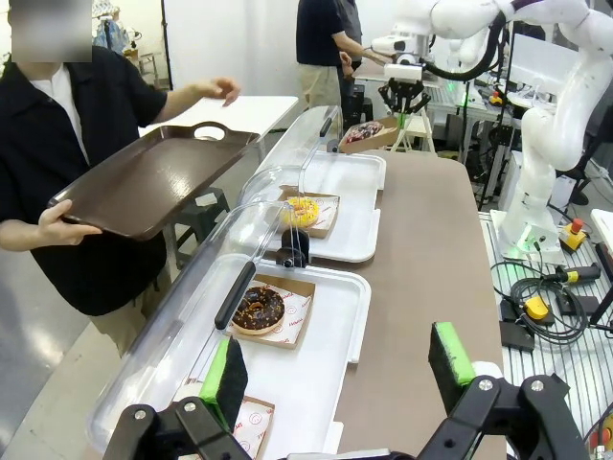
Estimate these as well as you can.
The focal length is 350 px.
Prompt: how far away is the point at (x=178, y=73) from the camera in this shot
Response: It's 82.4in away.

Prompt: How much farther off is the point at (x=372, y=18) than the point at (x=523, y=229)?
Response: 57.0in.

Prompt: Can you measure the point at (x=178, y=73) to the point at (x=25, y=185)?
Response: The distance is about 77.8in.

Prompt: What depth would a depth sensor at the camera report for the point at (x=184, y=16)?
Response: Roughly 73.2in from the viewpoint.

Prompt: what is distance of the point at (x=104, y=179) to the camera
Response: 21.8in, roughly.

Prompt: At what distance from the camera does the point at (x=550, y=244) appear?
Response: About 33.7in.

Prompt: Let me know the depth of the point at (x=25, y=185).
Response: I'd say 17.7in.

